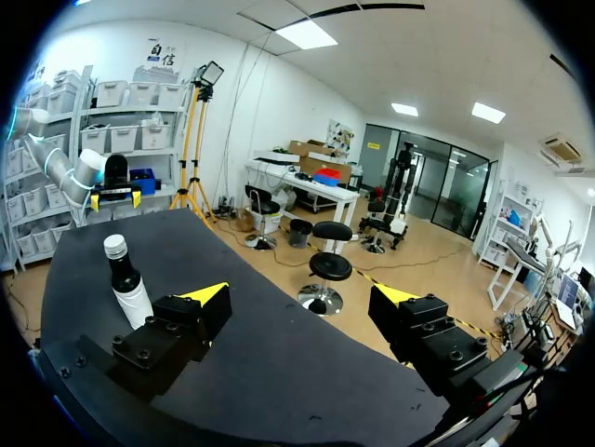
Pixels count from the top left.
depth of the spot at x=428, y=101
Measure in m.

From where the picture was taken, the spot at x=428, y=101 is about 2.43 m away.

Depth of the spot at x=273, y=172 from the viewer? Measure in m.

As far as I can tell, the spot at x=273, y=172 is 2.17 m from the camera.

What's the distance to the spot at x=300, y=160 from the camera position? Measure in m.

The distance from the camera to the spot at x=300, y=160 is 3.19 m.

